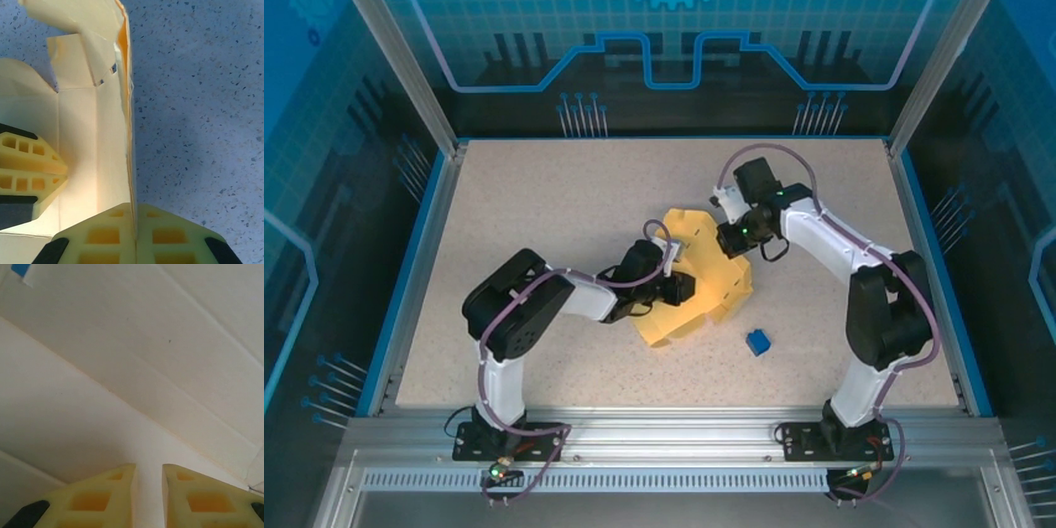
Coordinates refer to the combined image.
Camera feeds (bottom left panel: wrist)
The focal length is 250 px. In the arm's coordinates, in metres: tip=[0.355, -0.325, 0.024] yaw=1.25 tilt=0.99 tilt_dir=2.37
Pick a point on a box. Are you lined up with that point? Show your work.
Box: pixel (183, 330)
Going straight down, the gripper lands at: (136, 476)
Offset right in the picture: about 0.000 m
Offset up in the picture: about 0.052 m
Picture right, in the arm's axes = (cos(yaw), sin(yaw)) = (cos(1.25), sin(1.25)) = (0.315, 0.949)
Picture up, in the arm's axes = (-sin(yaw), cos(yaw)) = (-0.949, 0.315)
Move = offset right * picture right + offset up * picture up = 0.000 * (0.315, 0.949) + 0.052 * (-0.949, 0.315) = (-0.049, 0.016) m
Goal = tip + move = (0.355, -0.325) + (-0.049, 0.016) = (0.306, -0.309) m
Length of the move = sqrt((-0.049)^2 + 0.016^2) = 0.052 m
Lined up (within 0.02 m)? 0.052 >= 0.02, so no
